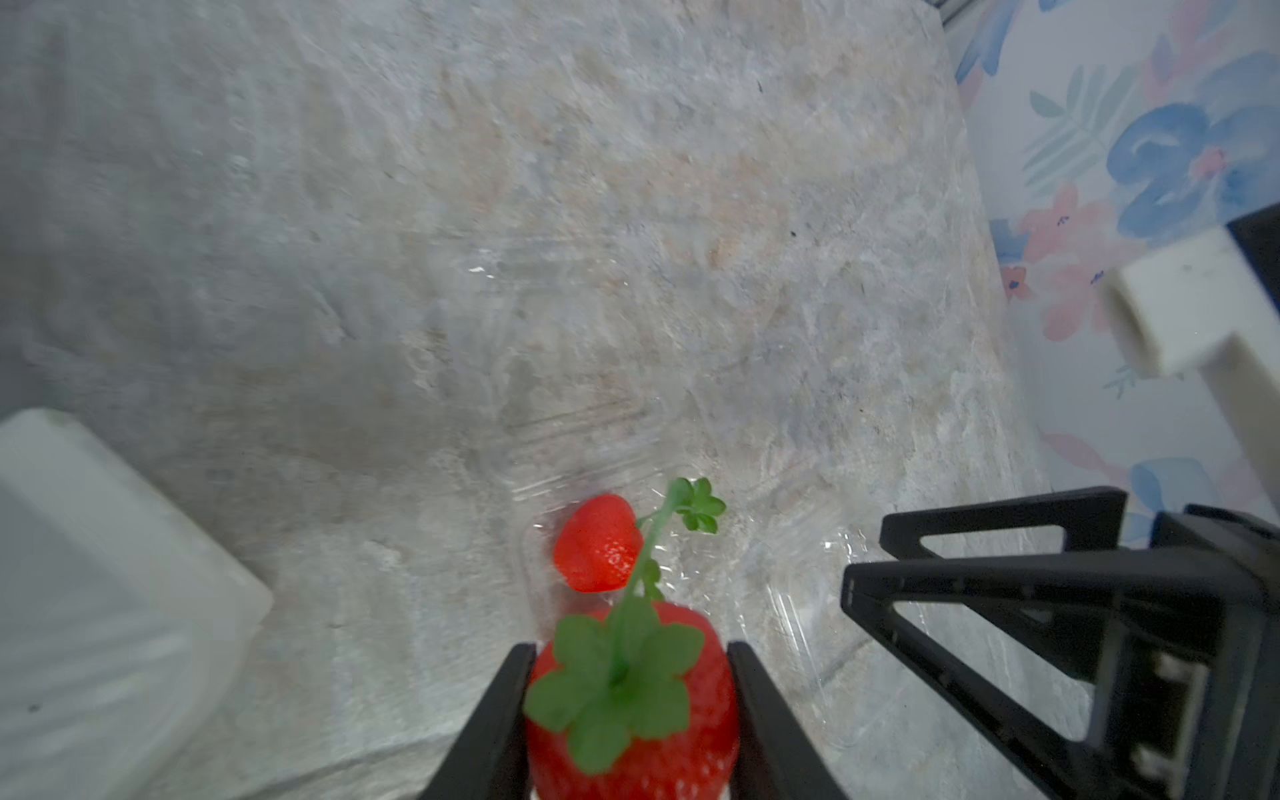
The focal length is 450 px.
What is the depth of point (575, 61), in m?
0.257
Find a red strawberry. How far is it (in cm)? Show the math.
Position in the image: (597, 548)
Edges: (563, 528), (635, 559)
Apparent size = √((635 − 563)² + (559 − 528)²) = 78 px
Real size ≈ 3.4 cm
Distance from the camera = focal length × real size ÷ apparent size = 450 × 3.4 ÷ 78 = 19.6 cm
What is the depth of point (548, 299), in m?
0.227
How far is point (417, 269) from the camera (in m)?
0.201
